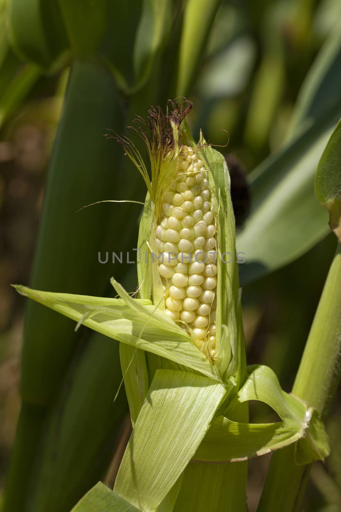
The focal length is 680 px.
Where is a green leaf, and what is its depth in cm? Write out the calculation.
Location: (69, 225)
Endpoints: (41, 402), (103, 69)
Apparent size = sqrt((103 - 41)**2 + (402 - 69)**2) = 339 px
Physical size ~ 30.0 cm
Distance = focal length * physical size / apparent size = 680 * 30.0 / 339 = 60.2 cm
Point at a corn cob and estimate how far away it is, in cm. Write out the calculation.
Location: (179, 225)
Endpoints: (159, 108), (208, 358)
Apparent size = sqrt((208 - 159)**2 + (358 - 108)**2) = 255 px
Physical size ~ 16.7 cm
Distance = focal length * physical size / apparent size = 680 * 16.7 / 255 = 44.5 cm
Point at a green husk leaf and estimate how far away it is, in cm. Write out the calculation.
Location: (227, 274)
Endpoints: (202, 137), (237, 384)
Apparent size = sqrt((237 - 202)**2 + (384 - 137)**2) = 249 px
Physical size ~ 16.3 cm
Distance = focal length * physical size / apparent size = 680 * 16.3 / 249 = 44.5 cm
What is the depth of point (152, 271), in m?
0.453
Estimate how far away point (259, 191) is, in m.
0.763
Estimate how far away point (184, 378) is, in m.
0.438
